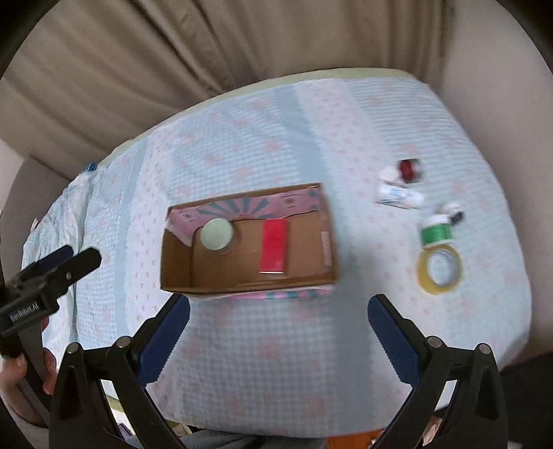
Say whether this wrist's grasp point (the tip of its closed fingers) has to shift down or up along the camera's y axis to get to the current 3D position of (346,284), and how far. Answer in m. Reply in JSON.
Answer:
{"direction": "down", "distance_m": 0.053}

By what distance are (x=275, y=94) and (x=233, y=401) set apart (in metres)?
0.830

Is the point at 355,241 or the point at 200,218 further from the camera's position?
the point at 200,218

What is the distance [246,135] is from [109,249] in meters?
0.571

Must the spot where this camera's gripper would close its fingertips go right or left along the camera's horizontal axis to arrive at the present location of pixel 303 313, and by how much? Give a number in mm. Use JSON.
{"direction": "right", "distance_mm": 46}

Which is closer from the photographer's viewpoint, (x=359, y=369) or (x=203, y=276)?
(x=359, y=369)

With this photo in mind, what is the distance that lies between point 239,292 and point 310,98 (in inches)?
22.37

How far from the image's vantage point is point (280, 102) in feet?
1.822

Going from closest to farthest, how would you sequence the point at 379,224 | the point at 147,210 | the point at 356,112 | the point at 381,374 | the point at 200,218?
the point at 381,374
the point at 379,224
the point at 200,218
the point at 356,112
the point at 147,210

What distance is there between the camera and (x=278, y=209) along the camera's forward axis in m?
0.406

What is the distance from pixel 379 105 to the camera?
1.587ft

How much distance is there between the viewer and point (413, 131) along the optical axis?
0.437 m

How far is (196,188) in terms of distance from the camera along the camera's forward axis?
0.520 metres

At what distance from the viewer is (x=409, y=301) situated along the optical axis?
32.9 cm

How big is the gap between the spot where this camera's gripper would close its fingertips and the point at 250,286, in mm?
198

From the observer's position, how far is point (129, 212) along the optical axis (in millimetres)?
556

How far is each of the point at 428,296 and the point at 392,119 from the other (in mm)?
463

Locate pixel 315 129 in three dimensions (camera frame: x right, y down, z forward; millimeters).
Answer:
(96, -278, 499)

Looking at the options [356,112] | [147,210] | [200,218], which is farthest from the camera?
[147,210]

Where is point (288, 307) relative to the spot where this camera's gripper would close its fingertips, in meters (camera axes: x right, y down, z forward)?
(0.018, 0.096, 0.251)

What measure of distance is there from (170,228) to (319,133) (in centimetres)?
42.2

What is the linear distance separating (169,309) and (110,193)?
82.9cm

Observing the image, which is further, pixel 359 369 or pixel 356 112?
pixel 356 112

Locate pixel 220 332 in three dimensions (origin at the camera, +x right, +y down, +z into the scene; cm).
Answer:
(-11.7, 19.5, 38.9)

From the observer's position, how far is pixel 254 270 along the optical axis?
1.368ft

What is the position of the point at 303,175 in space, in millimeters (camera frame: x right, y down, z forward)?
(58, -138, 465)

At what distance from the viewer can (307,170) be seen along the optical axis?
467mm
